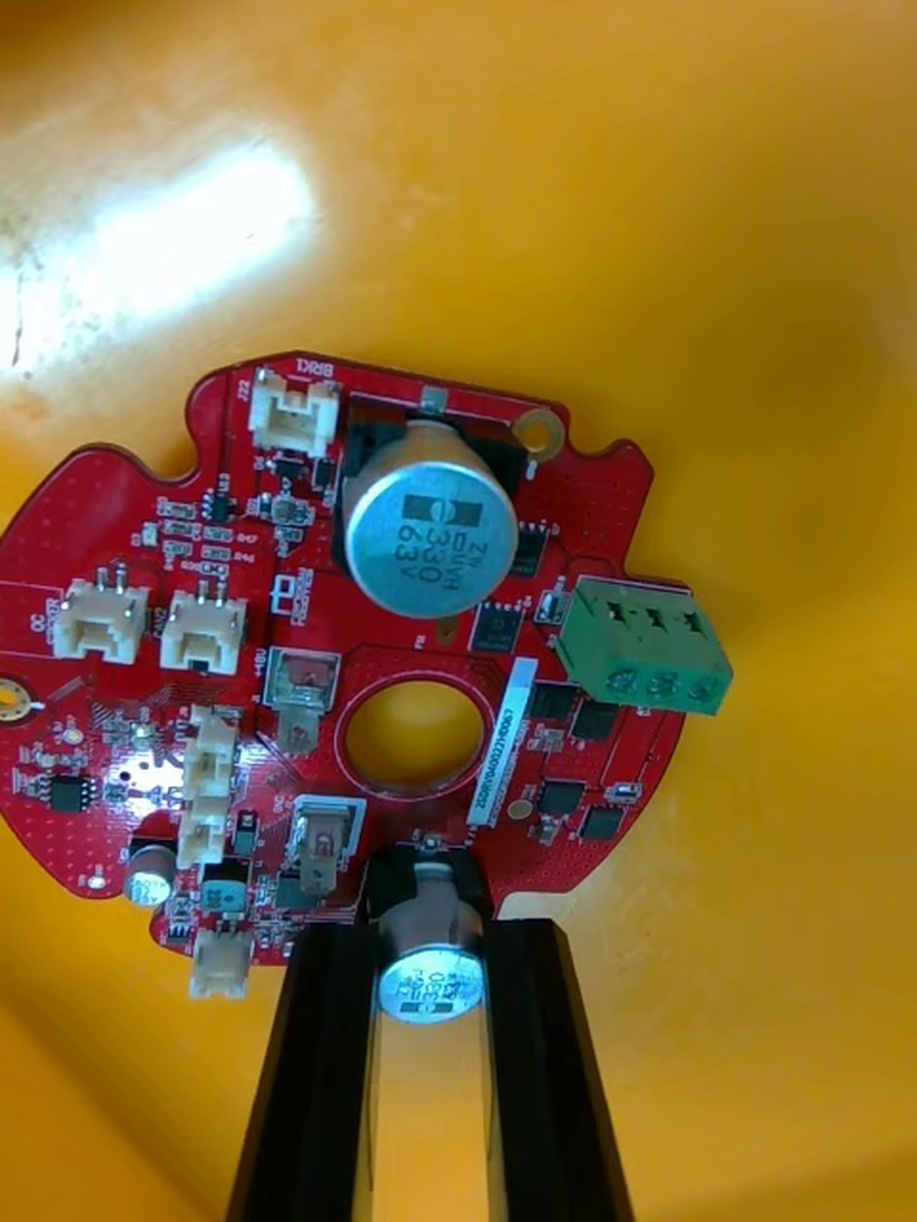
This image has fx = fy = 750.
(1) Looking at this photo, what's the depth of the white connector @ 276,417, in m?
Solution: 0.076 m, roughly.
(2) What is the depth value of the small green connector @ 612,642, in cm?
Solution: Depth: 8.6 cm.
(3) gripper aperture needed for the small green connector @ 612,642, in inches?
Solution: That'd be about 0.8 in.
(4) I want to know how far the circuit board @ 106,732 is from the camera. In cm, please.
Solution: Depth: 9.1 cm.
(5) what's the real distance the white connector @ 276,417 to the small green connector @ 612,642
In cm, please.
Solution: Roughly 4.4 cm in a straight line.
